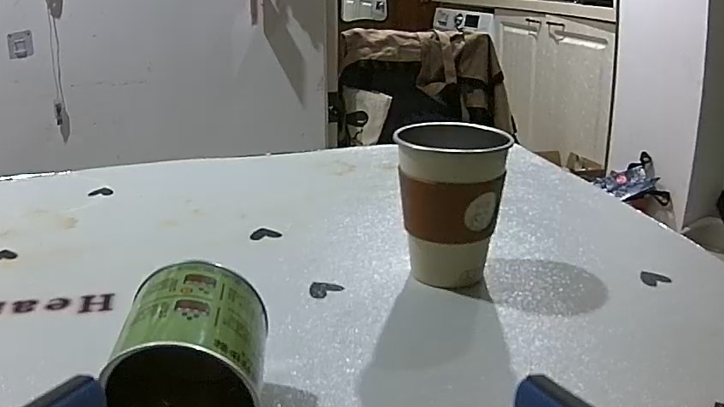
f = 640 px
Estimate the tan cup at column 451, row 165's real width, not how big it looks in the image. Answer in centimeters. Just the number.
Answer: 6.8
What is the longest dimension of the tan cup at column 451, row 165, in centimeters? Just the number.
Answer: 12.2
